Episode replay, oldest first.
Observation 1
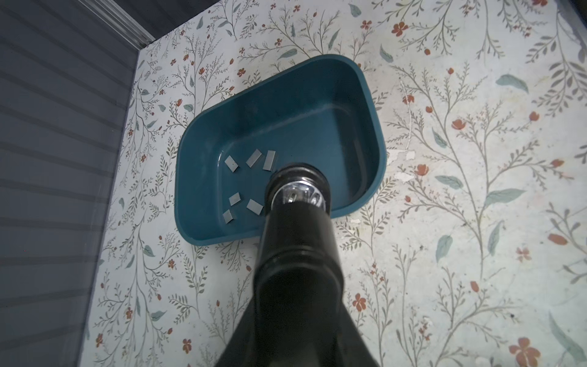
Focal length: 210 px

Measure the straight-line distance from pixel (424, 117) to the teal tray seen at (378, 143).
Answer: 9.7 cm
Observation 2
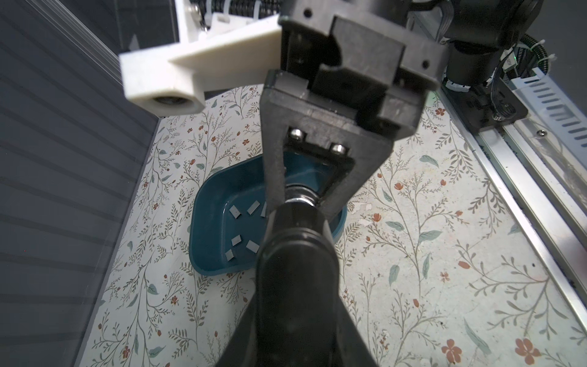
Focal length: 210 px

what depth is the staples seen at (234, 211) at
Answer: 38.9 cm
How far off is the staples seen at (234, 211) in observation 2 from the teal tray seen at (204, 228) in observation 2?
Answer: 6.1 cm
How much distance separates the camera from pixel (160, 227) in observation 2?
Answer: 45.0 cm
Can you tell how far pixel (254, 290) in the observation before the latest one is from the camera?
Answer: 6.3 cm
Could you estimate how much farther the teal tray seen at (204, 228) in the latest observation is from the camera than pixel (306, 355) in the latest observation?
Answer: 28.3 cm
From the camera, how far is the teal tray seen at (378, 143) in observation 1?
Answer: 17.6 cm
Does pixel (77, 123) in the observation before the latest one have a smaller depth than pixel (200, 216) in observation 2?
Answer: No
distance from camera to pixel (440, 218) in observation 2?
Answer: 27.5 cm
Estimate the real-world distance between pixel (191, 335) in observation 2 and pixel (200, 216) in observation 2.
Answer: 17.2 cm
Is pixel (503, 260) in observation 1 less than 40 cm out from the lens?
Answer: Yes
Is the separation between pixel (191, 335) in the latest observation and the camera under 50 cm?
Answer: Yes
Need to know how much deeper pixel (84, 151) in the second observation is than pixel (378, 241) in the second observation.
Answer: 19.7 cm
